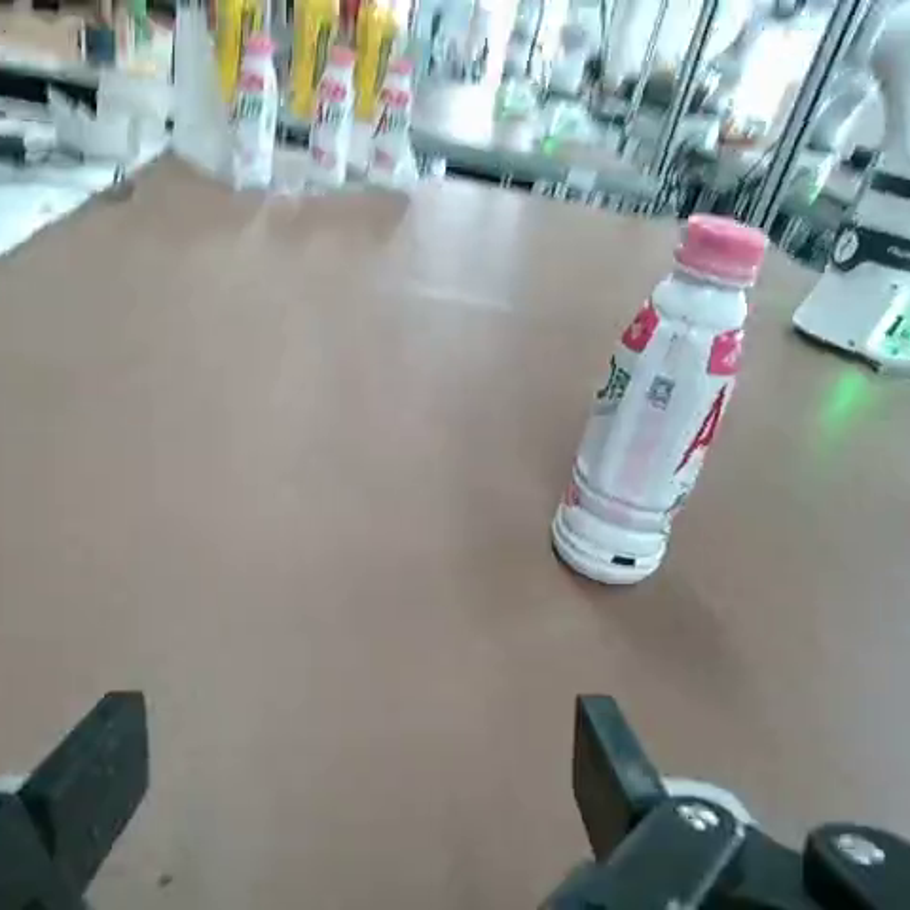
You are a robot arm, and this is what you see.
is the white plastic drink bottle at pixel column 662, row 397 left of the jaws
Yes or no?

No

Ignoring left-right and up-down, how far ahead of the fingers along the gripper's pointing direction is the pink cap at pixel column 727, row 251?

About 20.1 centimeters.

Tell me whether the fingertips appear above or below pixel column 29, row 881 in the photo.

In the photo, the fingertips are above pixel column 29, row 881.

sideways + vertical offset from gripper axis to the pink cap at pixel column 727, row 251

Move 15.4 centimeters right and 12.5 centimeters up.

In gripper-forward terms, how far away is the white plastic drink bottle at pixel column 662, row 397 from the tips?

22.5 centimeters or so.

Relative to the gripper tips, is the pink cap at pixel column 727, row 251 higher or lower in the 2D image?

In the 2D image, the pink cap at pixel column 727, row 251 appears higher than the gripper tips.

